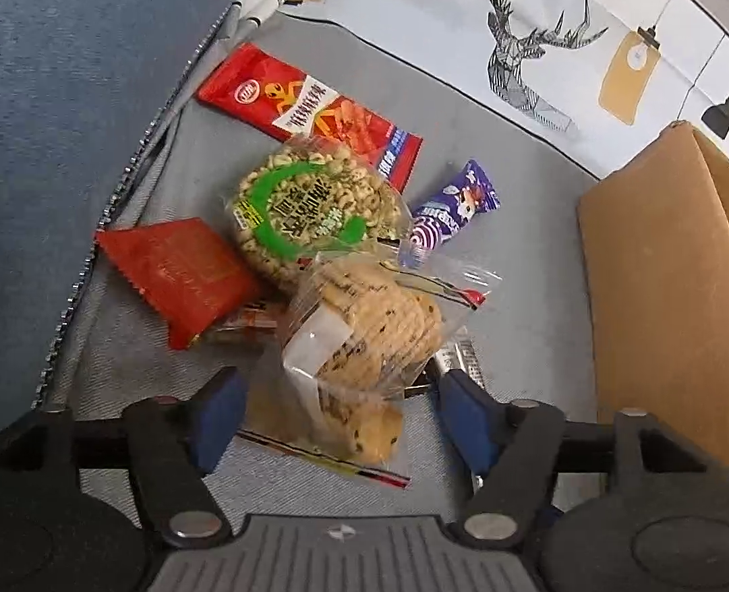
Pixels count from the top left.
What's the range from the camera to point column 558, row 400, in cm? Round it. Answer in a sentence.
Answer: The distance from the camera to point column 558, row 400 is 30 cm.
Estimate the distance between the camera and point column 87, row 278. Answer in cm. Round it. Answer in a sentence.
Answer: Point column 87, row 278 has a depth from the camera of 19 cm.
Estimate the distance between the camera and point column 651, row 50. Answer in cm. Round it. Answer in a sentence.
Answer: The image puts point column 651, row 50 at a depth of 48 cm.
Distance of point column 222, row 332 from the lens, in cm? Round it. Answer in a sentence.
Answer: In camera coordinates, point column 222, row 332 has a depth of 22 cm.
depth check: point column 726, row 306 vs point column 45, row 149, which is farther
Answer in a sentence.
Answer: Of point column 726, row 306 and point column 45, row 149, the one farther from the camera is point column 726, row 306.
